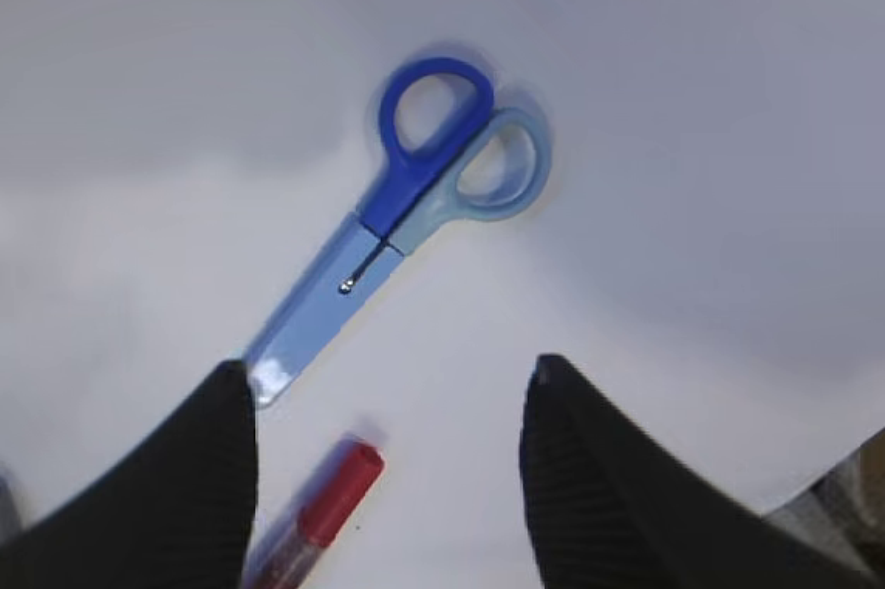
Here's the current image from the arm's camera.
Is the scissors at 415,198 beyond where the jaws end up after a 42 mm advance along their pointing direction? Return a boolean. true
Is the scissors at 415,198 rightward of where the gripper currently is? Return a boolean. true
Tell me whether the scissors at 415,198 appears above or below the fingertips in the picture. above
